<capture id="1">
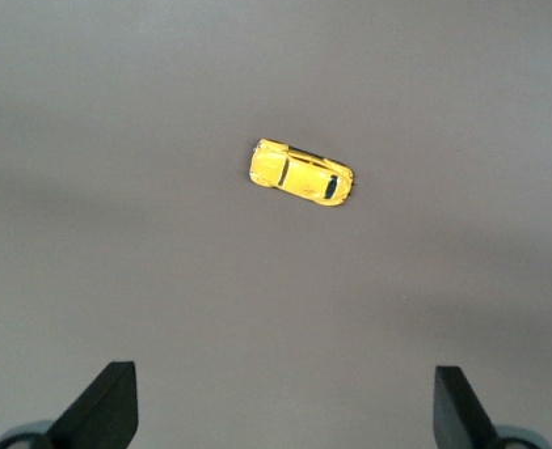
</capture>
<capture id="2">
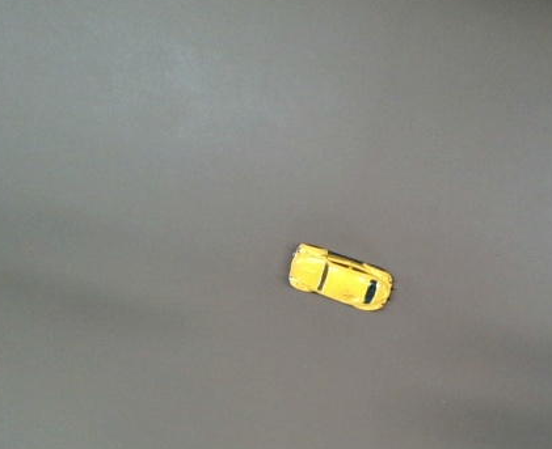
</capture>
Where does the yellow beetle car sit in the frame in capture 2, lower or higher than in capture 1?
lower
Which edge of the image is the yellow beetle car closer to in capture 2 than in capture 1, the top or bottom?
bottom
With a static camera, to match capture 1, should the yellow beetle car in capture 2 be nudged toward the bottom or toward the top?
toward the top
